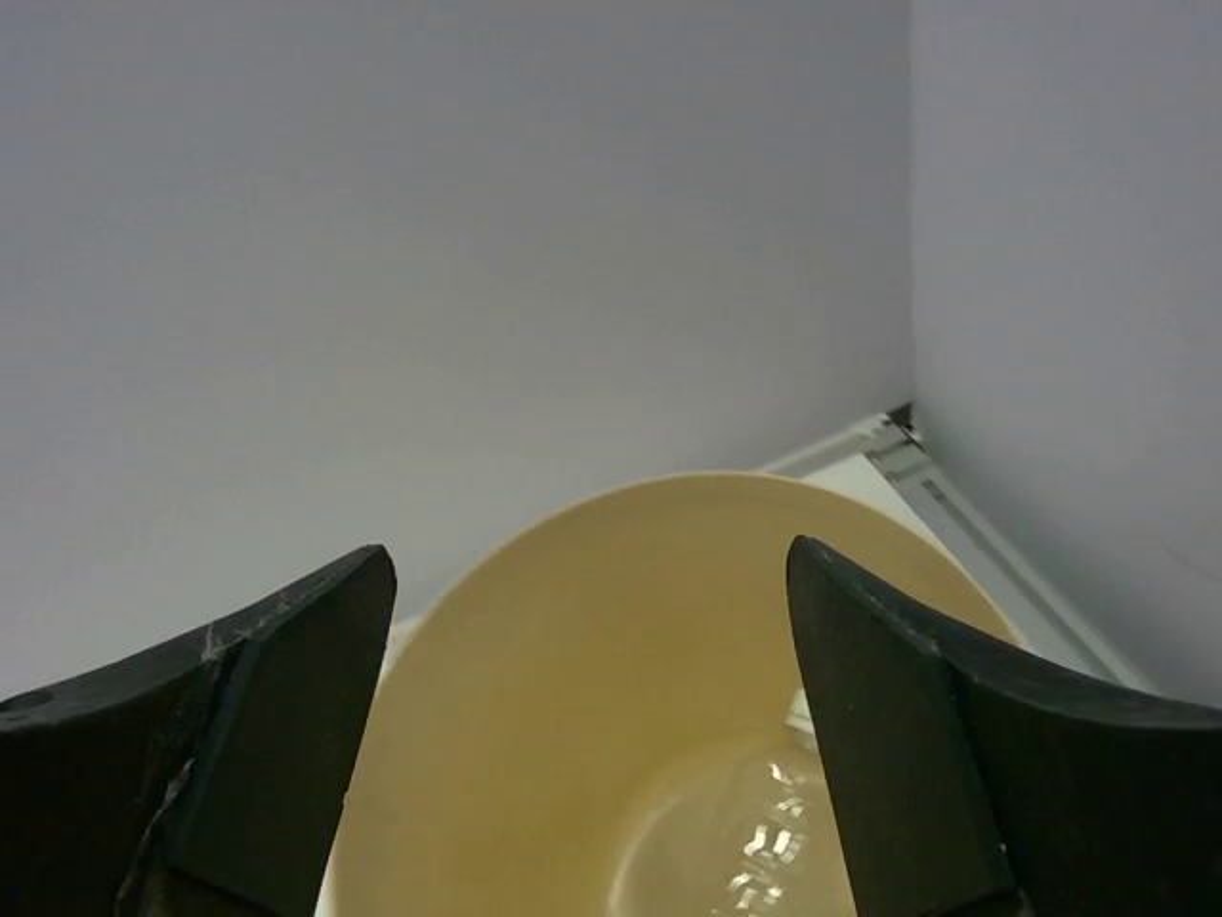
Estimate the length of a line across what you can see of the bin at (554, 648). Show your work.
Real span ≈ 22.1 cm
Edges: (337, 879), (874, 510)
Apparent span = √((874 − 337)² + (879 − 510)²) = 652 px
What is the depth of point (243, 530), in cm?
52.0
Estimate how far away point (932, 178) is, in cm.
47.7
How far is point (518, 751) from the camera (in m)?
0.327
